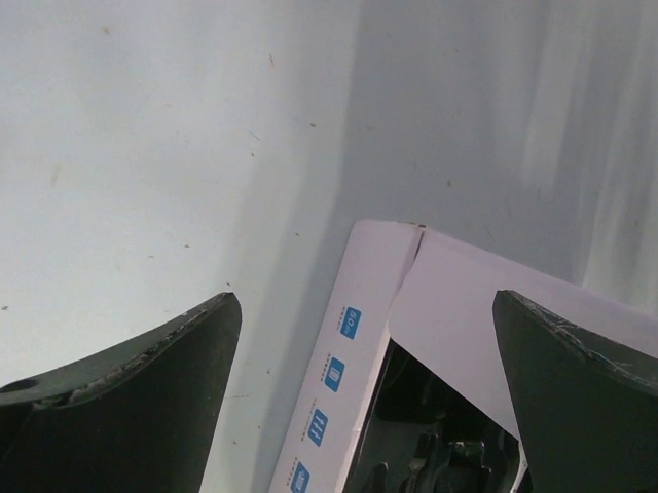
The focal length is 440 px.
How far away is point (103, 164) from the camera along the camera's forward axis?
8.03 inches

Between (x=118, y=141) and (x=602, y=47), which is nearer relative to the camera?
(x=118, y=141)

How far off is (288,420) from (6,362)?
14.0cm

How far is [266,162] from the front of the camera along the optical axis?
24.0 centimetres

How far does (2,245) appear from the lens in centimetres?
19.0

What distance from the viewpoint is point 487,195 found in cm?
32.6

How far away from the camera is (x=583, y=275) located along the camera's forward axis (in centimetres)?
40.3

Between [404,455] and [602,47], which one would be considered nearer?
[404,455]

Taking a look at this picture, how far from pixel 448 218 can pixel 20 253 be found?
242 millimetres

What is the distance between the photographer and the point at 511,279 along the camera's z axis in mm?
169

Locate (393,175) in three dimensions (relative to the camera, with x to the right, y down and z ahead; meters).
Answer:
(0.042, -0.046, 0.281)

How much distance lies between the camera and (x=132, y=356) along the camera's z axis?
94 millimetres

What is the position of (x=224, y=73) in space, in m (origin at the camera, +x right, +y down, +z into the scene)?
(-0.051, -0.086, 0.225)

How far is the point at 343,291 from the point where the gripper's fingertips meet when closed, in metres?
0.107

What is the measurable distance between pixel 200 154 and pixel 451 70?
0.590ft

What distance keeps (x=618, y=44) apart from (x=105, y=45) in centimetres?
43.1

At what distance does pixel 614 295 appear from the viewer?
43.6 centimetres

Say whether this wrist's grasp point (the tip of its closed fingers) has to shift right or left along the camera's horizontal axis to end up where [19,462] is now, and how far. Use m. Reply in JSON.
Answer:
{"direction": "left", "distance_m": 0.053}

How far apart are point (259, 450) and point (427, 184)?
7.66 inches

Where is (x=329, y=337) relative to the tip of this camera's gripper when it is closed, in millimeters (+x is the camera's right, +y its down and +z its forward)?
(-12, 32, 104)

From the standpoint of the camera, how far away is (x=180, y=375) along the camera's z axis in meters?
0.107

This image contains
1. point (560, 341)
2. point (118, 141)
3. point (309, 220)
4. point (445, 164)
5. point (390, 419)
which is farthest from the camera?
point (445, 164)

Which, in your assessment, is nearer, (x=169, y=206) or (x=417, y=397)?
(x=169, y=206)

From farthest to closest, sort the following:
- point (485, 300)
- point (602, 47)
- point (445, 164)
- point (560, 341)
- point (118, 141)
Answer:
point (602, 47) → point (445, 164) → point (118, 141) → point (485, 300) → point (560, 341)

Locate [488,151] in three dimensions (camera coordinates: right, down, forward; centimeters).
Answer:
(12.0, -7.1, 32.2)

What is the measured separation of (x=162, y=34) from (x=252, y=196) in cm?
8.5

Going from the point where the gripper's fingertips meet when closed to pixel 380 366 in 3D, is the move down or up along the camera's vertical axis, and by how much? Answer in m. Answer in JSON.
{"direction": "down", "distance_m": 0.039}
